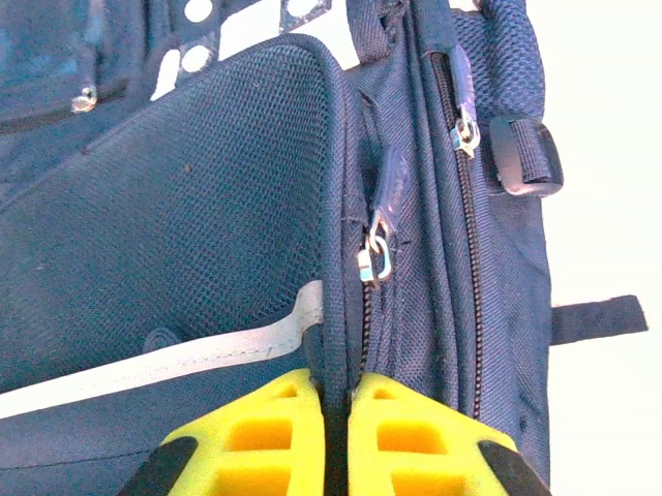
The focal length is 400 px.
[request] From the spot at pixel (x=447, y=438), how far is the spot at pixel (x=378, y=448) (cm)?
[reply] 1.3 cm
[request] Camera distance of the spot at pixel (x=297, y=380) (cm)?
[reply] 8.4 cm
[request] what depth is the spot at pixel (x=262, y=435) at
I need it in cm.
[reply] 7.2 cm
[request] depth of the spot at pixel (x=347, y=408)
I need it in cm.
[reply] 7.9 cm
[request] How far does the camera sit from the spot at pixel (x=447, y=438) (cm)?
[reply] 6.6 cm
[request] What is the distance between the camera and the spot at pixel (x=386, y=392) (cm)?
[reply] 8.0 cm
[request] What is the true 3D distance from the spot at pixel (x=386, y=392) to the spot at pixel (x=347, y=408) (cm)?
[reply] 0.8 cm
